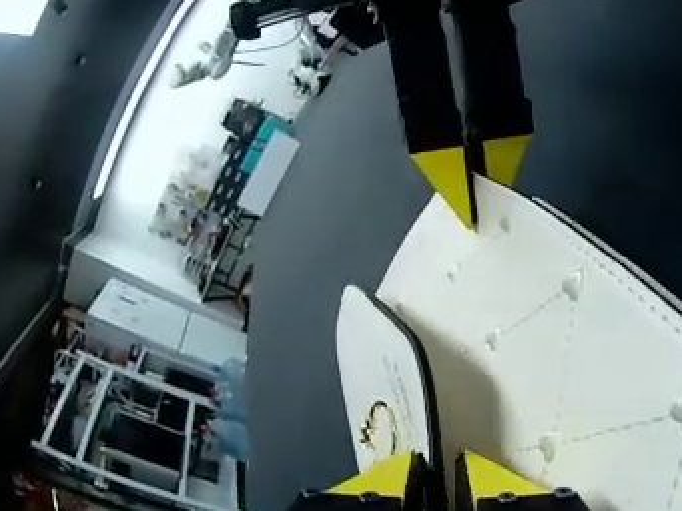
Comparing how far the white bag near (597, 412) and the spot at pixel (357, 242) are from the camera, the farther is the spot at pixel (357, 242).
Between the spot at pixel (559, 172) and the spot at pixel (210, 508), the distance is 3.5 meters.
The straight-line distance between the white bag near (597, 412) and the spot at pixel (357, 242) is 0.4 meters.
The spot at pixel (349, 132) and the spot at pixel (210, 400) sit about 3.9 meters from each other.
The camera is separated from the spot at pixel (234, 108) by 5.4 meters.
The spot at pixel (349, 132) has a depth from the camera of 0.8 meters.
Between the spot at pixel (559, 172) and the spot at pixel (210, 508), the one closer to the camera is the spot at pixel (559, 172).
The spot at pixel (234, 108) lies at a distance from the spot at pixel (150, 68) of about 1.5 meters.
